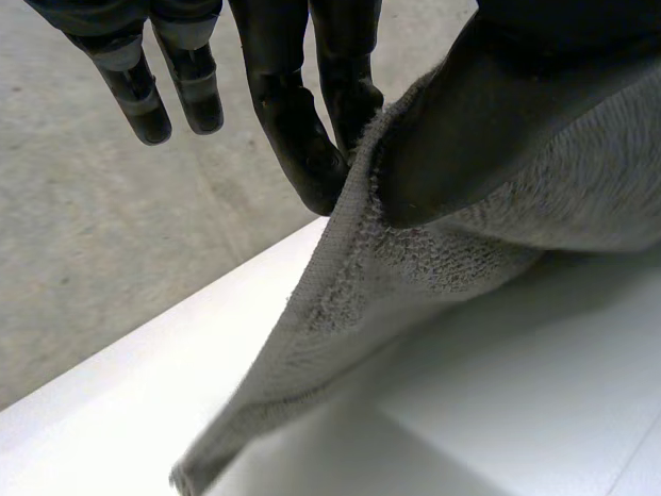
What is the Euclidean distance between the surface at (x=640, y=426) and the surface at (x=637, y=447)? roughly 0.9 cm
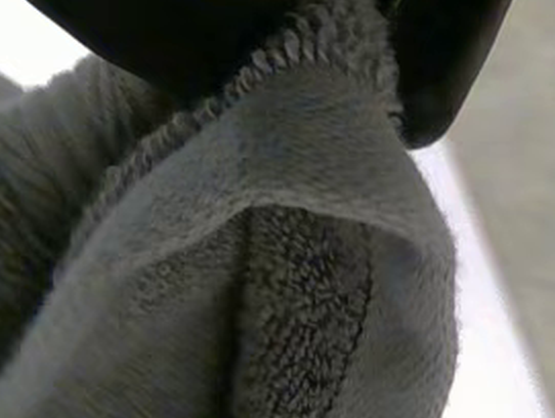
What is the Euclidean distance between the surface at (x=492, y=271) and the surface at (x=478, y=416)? roughly 22.7 cm
